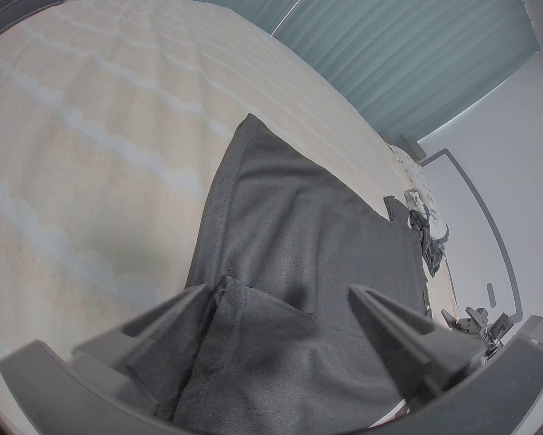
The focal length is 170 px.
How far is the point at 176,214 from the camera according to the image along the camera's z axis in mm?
105

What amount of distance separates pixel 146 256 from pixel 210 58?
11.83 inches

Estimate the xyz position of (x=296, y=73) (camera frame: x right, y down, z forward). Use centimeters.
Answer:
(8.2, -47.8, 46.5)

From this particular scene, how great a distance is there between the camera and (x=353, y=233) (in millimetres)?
218

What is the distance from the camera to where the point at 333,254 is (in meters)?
0.176

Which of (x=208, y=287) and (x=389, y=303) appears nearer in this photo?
(x=389, y=303)

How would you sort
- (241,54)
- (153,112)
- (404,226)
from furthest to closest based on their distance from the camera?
(404,226)
(241,54)
(153,112)

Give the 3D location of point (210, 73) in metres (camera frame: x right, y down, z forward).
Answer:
(-0.086, -0.197, 0.187)

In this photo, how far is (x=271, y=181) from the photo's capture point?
0.162m

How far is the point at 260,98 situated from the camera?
23.1cm

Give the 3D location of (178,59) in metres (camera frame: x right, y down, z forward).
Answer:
(-0.126, -0.204, 0.159)

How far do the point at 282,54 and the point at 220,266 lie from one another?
78.8cm

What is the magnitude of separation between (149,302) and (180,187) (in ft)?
0.249

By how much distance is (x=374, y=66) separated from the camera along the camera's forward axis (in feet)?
3.053

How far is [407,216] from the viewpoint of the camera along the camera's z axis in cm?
44.1

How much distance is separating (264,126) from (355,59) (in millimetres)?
1457

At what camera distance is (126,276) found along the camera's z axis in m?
0.076

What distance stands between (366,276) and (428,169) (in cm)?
177.1

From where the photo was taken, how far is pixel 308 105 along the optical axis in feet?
1.163

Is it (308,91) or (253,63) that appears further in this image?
(308,91)

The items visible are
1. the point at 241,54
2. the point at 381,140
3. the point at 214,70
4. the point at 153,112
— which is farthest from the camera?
the point at 381,140

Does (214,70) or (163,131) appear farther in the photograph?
(214,70)

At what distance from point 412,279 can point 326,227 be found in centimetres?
31.7
